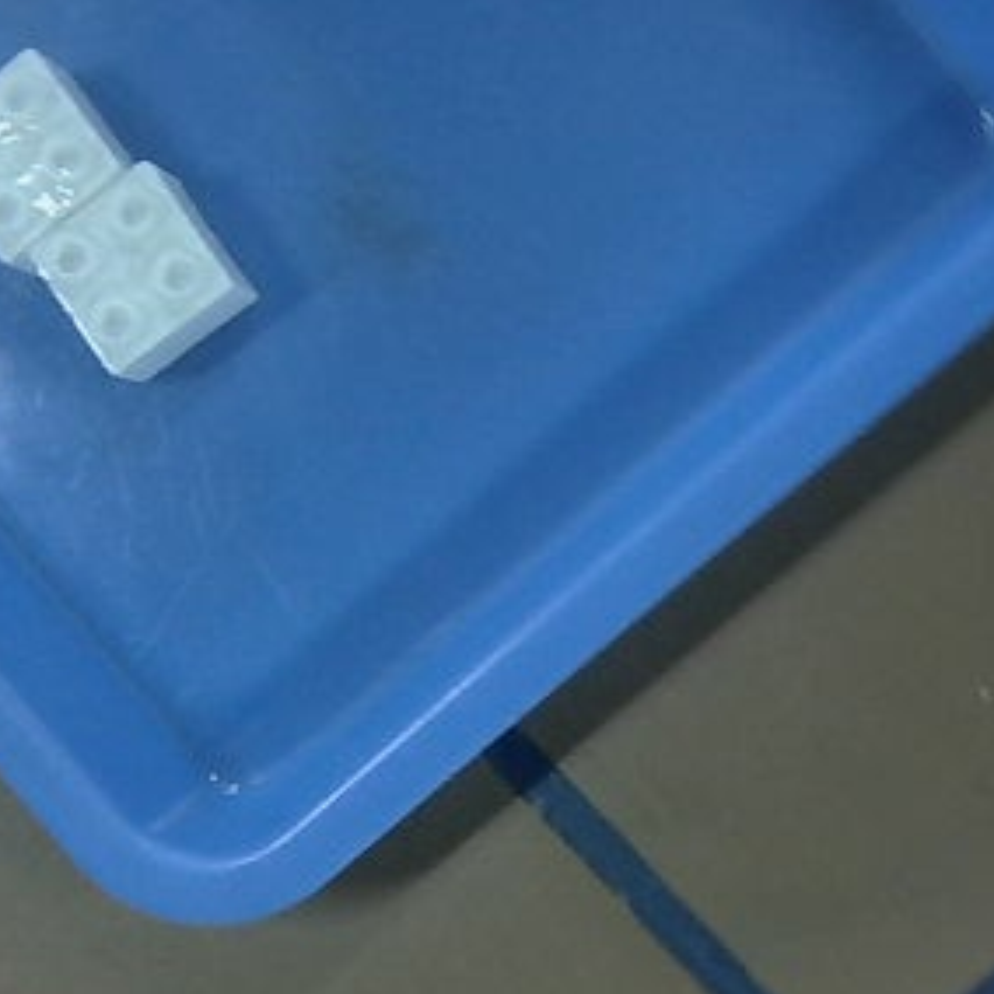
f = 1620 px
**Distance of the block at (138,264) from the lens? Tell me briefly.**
That's 33.2 centimetres.

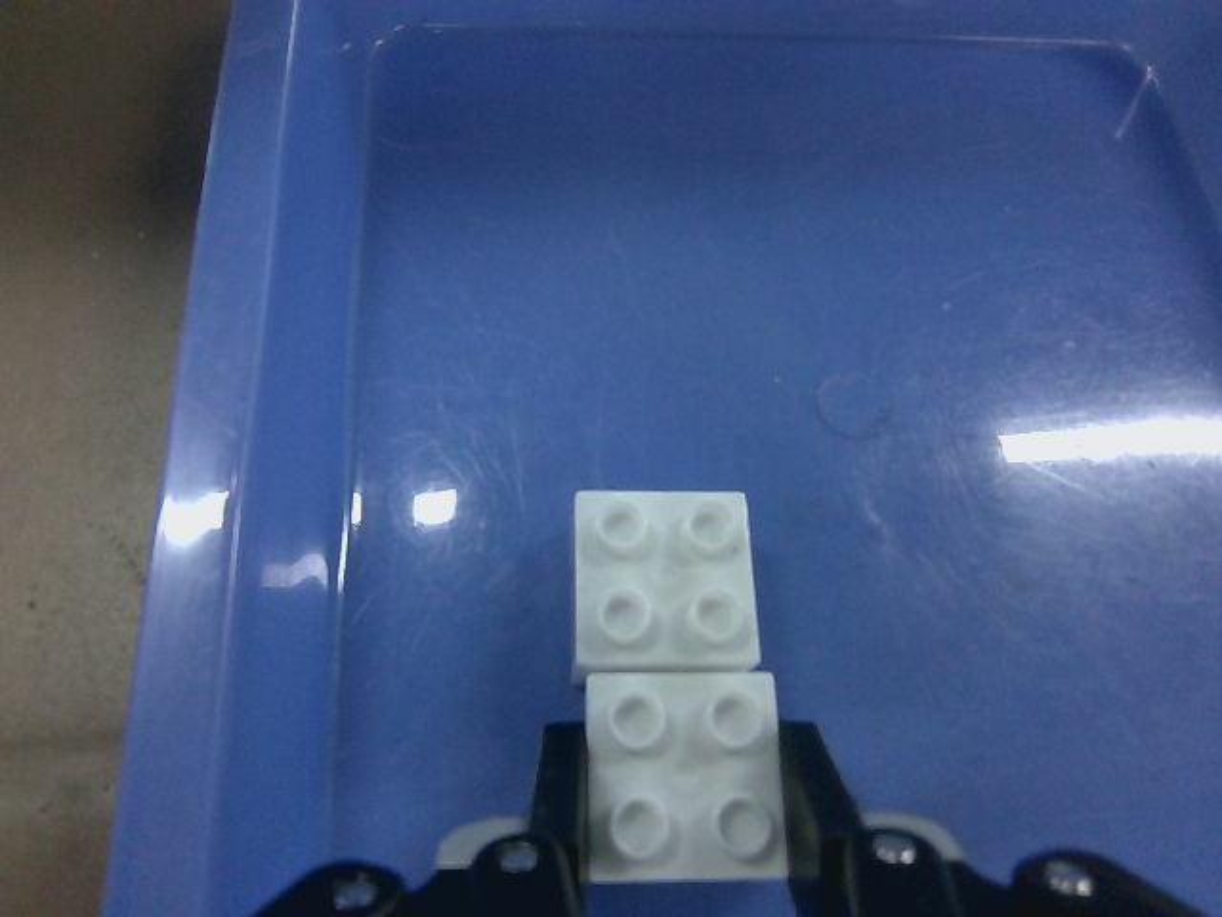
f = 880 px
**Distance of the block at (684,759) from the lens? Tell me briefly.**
That's 13.9 centimetres.

